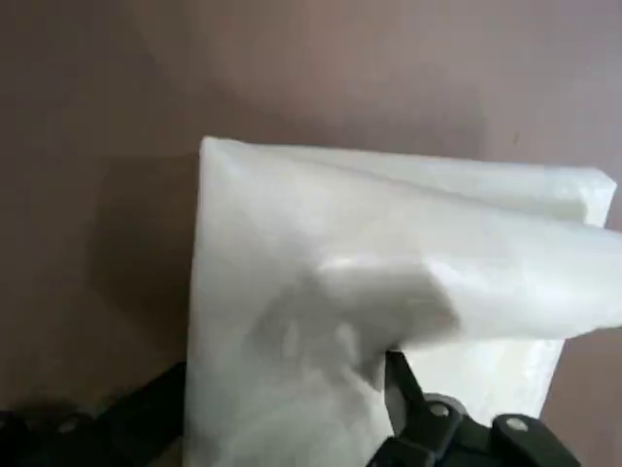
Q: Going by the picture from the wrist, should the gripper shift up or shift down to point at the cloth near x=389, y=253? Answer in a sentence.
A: To be aimed dead at the cloth near x=389, y=253, I should move in my camera view up.
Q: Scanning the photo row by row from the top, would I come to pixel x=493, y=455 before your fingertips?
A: Nope.
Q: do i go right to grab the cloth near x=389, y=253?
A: yep
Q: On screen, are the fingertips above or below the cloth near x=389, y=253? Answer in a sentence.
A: In the image, the fingertips are below the cloth near x=389, y=253.
